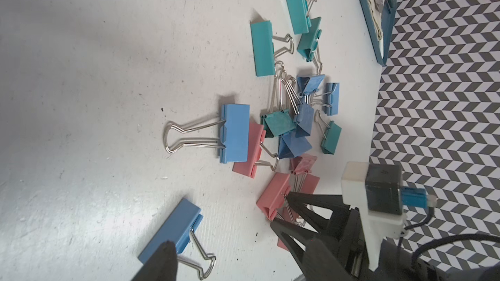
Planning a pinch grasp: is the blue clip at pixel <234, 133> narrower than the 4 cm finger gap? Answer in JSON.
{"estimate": true}
